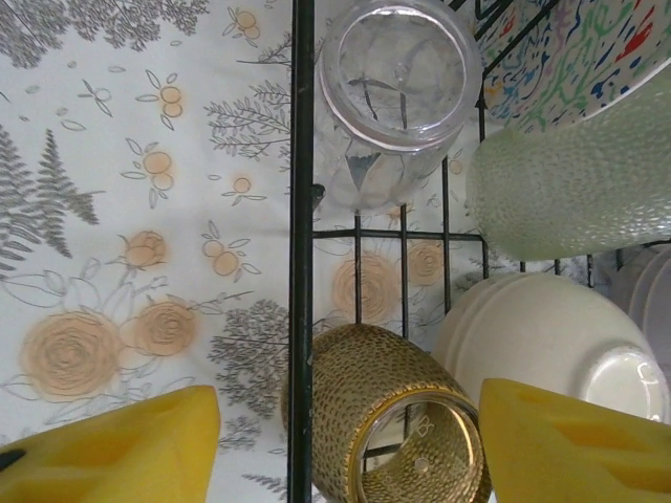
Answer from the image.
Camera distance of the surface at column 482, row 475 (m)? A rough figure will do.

That's 0.14 m.

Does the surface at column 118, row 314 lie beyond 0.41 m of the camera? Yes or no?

No

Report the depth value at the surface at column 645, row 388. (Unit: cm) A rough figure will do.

Looks like 17 cm.

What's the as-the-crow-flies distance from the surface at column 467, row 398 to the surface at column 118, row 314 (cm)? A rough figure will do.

Looks like 16 cm.

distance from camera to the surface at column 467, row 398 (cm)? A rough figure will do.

That's 14 cm.

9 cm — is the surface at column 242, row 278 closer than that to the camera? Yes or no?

No

